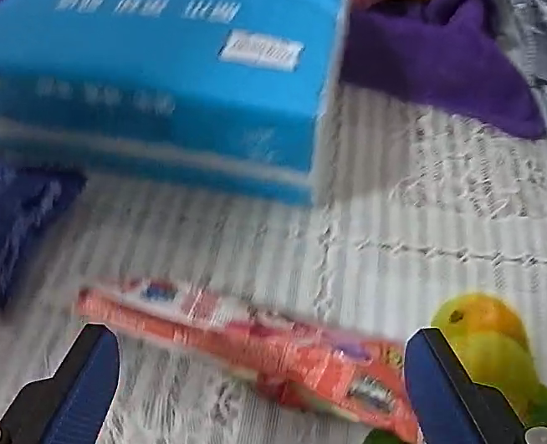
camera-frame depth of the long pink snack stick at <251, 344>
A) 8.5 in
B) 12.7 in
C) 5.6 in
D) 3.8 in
C

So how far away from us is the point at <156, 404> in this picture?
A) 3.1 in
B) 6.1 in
B

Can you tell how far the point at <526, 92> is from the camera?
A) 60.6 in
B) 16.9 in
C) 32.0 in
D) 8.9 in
D

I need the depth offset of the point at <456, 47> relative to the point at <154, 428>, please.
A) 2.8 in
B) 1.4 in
A

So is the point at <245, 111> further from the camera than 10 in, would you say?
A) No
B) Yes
A

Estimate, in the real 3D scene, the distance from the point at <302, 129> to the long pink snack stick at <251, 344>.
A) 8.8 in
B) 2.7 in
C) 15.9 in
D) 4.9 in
B

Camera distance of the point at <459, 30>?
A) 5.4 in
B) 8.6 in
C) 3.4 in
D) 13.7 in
B

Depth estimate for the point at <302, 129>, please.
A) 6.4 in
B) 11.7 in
A

